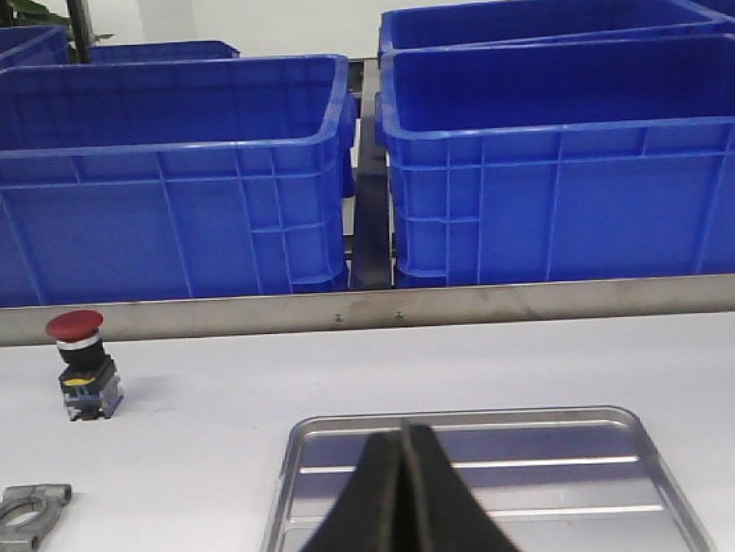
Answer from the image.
Teleop check — nudging the hand 32 centimetres forward, would it still be short of the silver tray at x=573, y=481? Return JSON. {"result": false}
In this wrist-cam shot, is the silver tray right of the fingers? Return JSON. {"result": true}
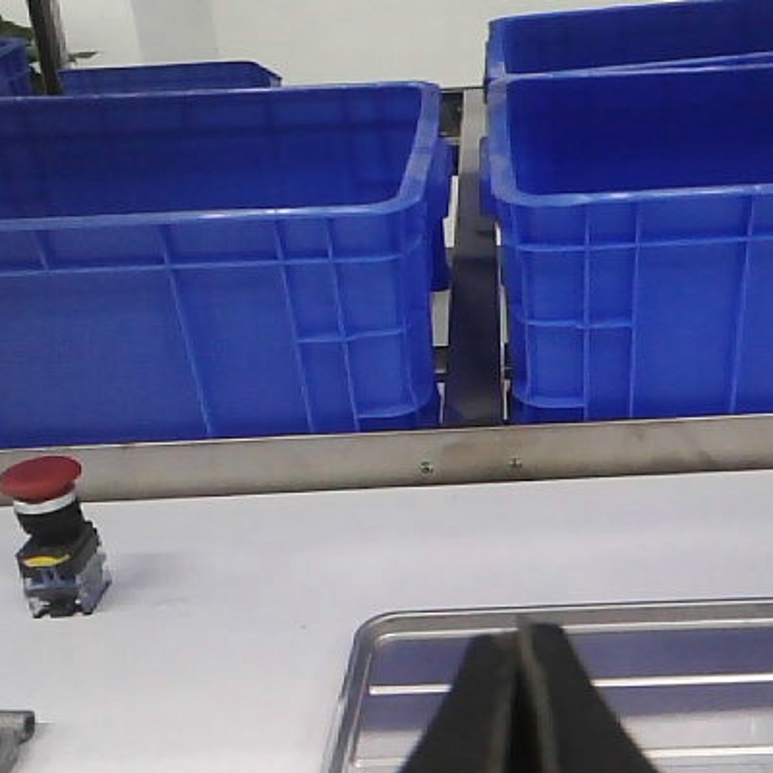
Teleop check — nudging the hand 30 centimetres forward, would it still be short of the silver tray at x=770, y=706? Return JSON. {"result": false}
In this wrist-cam shot, is the silver tray right of the fingers? Return JSON. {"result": true}
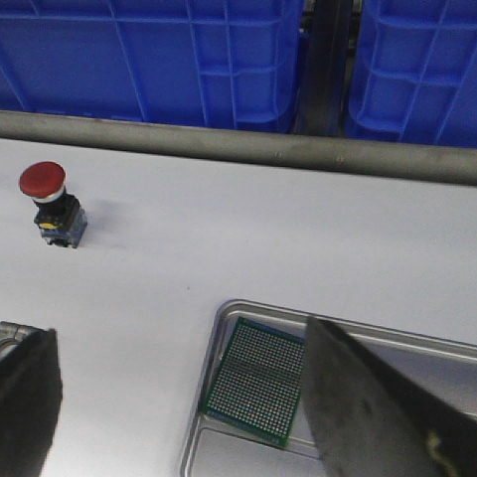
Teleop check — nudging the hand 43 centimetres forward, would it still be short of the silver tray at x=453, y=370? Return JSON. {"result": false}
In this wrist-cam shot, is the silver tray right of the fingers? Return JSON. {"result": true}
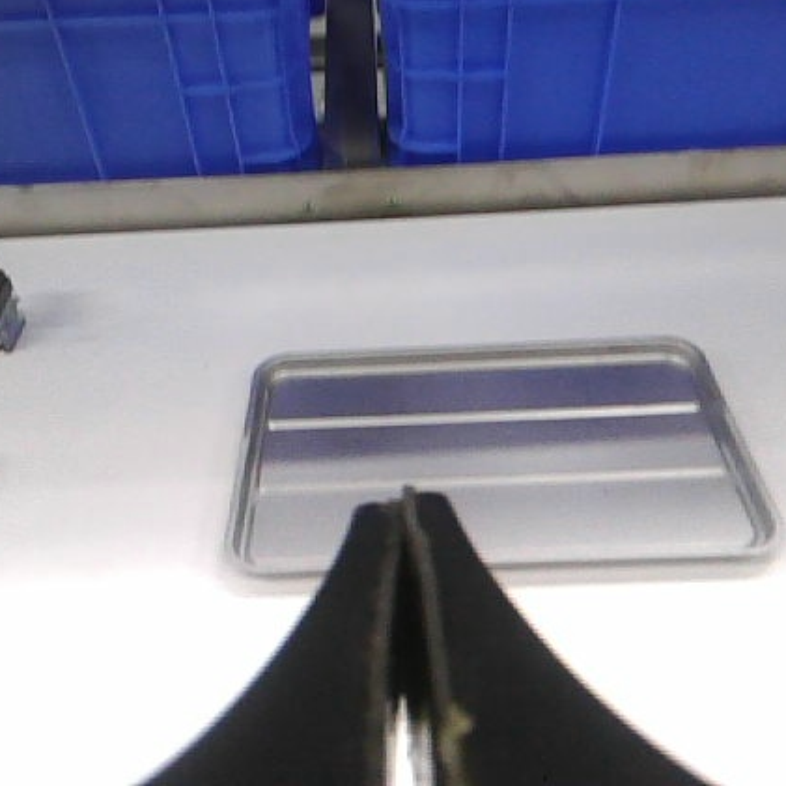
Teleop check — nudging the hand 12 centimetres forward, would it still be short of the silver tray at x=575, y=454? Return JSON. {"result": true}
In this wrist-cam shot, is the silver tray right of the fingers? Return JSON. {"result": true}
